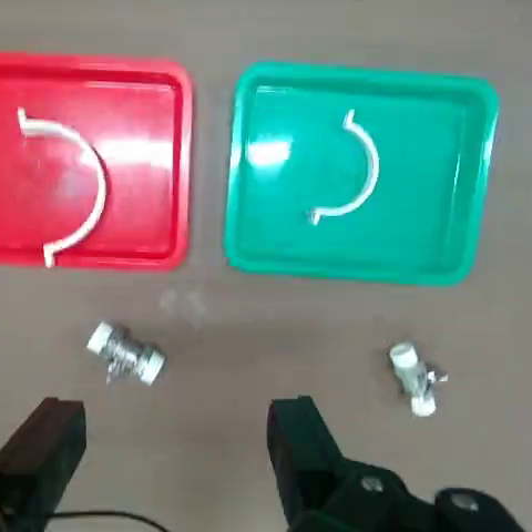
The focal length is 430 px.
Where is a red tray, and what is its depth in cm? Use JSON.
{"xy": [12, 191], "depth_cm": 57.4}
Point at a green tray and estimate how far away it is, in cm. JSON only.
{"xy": [313, 126], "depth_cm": 56.3}
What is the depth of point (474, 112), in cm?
54.8
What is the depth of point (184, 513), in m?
0.650
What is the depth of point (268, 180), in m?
0.574
